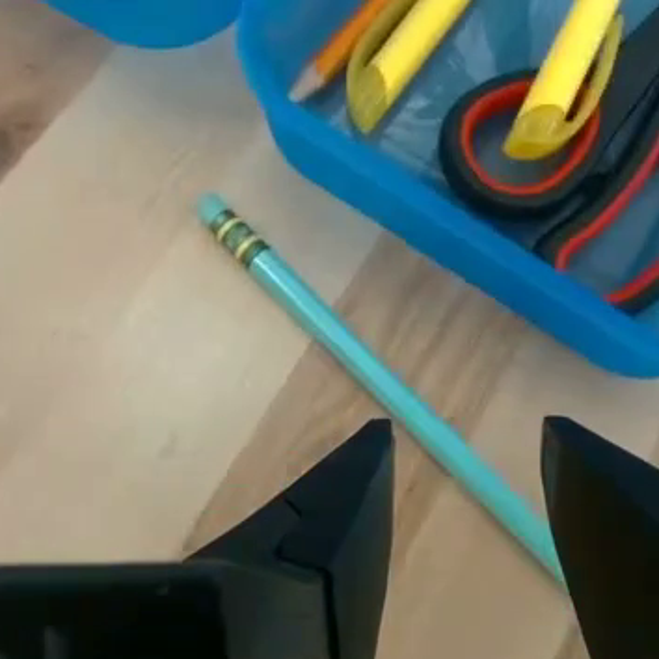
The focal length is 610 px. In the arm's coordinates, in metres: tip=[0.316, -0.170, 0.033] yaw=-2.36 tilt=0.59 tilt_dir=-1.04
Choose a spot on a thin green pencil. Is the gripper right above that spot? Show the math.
Thin green pencil: at (367, 380)
Going straight down, the gripper lands at: (423, 456)
Error right in the picture: about -0.014 m
Error up in the picture: about 0.019 m
Picture right, in the arm's axes = (cos(yaw), sin(yaw)) = (cos(-2.36), sin(-2.36)) = (-0.710, -0.704)
Picture up, in the arm's axes = (-sin(yaw), cos(yaw)) = (0.704, -0.710)
Move = error right * picture right + error up * picture up = -0.014 * (-0.710, -0.704) + 0.019 * (0.704, -0.710) = (0.023, -0.004) m
Target = tip + move = (0.316, -0.170) + (0.023, -0.004) = (0.339, -0.174) m
Length of the move = sqrt(0.023^2 + (-0.004)^2) = 0.023 m
Lined up (within 0.02 m)? 0.023 >= 0.02, so no
